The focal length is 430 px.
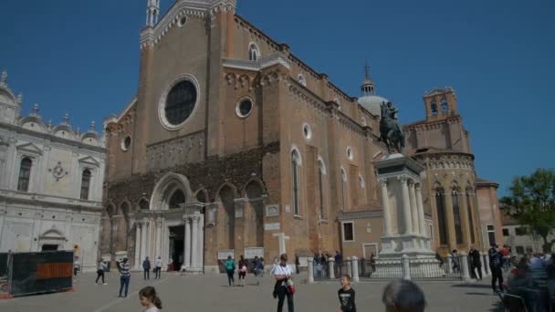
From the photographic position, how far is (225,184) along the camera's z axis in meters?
25.5

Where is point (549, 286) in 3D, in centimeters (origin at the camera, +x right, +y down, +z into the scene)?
(463, 222, 730)

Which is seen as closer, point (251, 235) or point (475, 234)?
point (251, 235)

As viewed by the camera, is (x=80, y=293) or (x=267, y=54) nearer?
(x=80, y=293)

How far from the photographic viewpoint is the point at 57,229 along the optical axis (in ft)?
100

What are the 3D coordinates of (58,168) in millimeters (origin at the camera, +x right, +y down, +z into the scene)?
(-16157, 911, 31641)

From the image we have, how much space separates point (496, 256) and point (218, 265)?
1576cm

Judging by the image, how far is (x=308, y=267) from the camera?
17.2m

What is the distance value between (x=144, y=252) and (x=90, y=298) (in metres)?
14.9

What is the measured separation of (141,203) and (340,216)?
550 inches

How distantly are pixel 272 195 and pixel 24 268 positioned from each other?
12.2 m

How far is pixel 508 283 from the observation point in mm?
7469

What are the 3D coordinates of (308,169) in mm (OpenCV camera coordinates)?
(1921, 807, 26109)

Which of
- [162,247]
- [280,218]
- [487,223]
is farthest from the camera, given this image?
[487,223]

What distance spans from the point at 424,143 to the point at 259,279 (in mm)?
33103

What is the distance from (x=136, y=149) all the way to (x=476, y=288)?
25.5 meters

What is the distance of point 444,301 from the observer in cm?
1031

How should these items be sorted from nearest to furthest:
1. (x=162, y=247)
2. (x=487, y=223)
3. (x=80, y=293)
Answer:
1. (x=80, y=293)
2. (x=162, y=247)
3. (x=487, y=223)

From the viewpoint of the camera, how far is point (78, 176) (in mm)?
32969

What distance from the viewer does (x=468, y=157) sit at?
40.2 metres

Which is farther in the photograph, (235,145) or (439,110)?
(439,110)

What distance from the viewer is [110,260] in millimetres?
30734

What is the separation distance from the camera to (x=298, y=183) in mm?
25141
